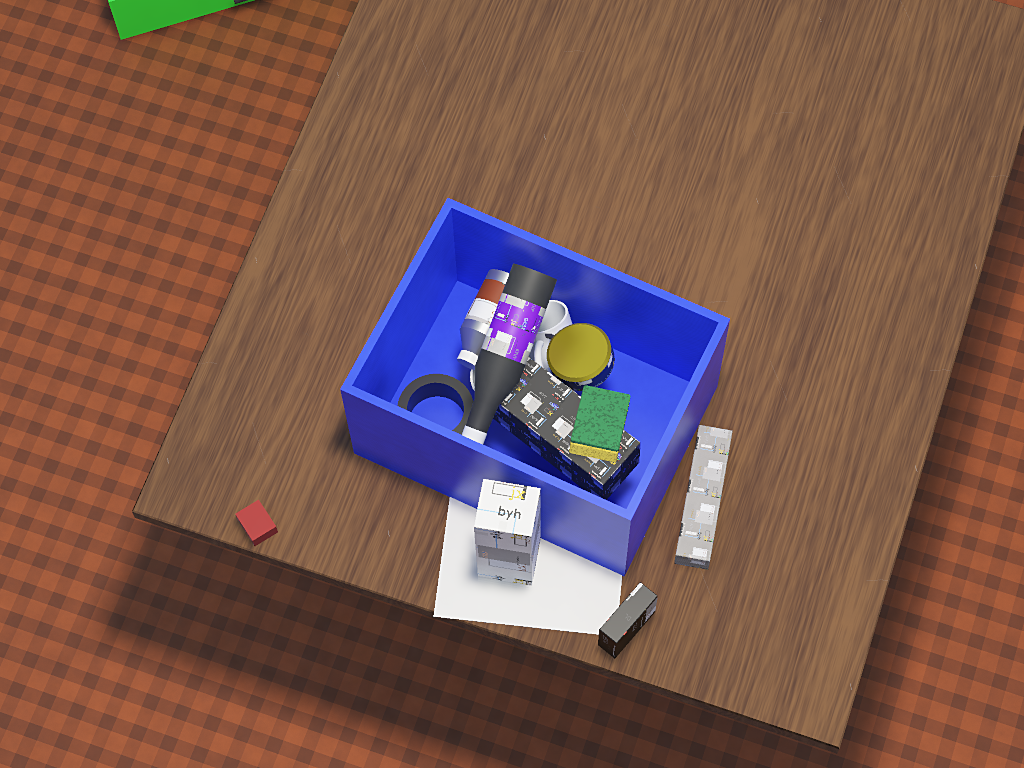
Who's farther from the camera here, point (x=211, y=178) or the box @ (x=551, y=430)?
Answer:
Point (x=211, y=178).
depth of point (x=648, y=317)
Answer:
2.85 m.
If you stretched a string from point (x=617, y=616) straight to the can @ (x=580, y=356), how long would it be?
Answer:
0.34 m.
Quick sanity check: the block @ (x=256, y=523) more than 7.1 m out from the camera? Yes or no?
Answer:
No.
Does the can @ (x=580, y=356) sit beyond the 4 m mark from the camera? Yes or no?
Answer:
No.
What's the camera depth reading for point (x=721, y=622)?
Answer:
2.84 m.
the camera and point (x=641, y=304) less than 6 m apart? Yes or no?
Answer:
Yes.
